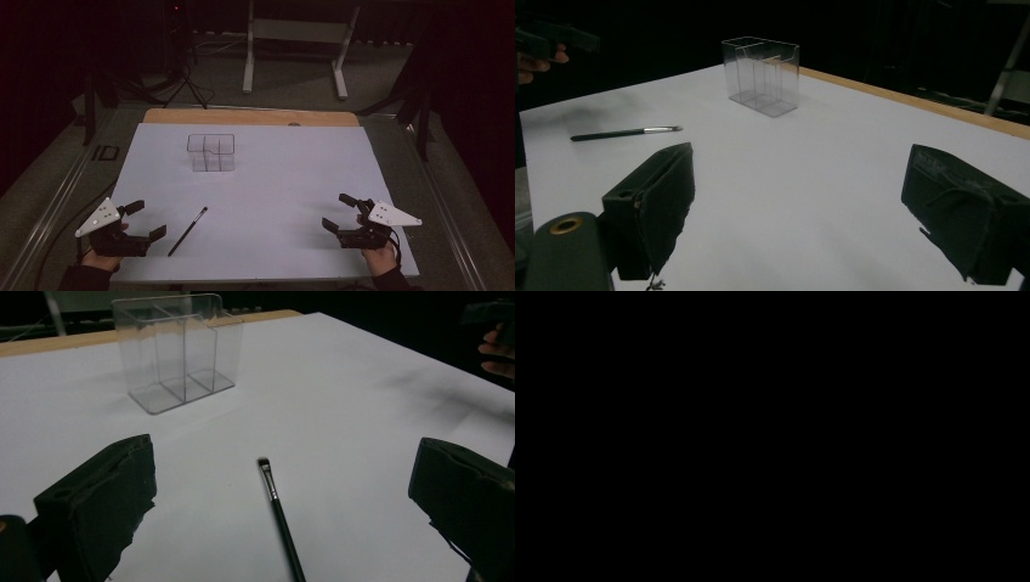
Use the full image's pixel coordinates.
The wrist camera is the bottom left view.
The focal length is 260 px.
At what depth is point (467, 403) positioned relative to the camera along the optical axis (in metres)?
0.436

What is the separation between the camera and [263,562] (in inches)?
7.38

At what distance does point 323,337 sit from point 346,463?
38.1 cm

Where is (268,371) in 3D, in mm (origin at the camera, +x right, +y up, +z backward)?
(18, 102, -411)

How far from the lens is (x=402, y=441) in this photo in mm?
327

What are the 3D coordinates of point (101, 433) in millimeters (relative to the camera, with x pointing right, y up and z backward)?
(-153, 3, -256)

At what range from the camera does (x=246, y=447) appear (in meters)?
0.275

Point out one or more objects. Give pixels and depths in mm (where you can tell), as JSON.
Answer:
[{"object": "thin black brush", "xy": [279, 515], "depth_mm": 216}, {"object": "clear plastic organizer", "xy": [178, 349]}]

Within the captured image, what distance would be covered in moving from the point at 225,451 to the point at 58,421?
168mm

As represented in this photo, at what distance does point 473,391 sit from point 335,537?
1.516 ft

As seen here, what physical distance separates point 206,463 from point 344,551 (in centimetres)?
14.0

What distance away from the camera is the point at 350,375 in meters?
0.446

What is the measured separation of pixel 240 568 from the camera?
0.181 metres

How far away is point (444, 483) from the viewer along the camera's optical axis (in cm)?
7.4

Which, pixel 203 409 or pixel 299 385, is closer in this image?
pixel 203 409

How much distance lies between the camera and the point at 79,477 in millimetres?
63

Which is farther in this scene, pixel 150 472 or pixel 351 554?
pixel 351 554
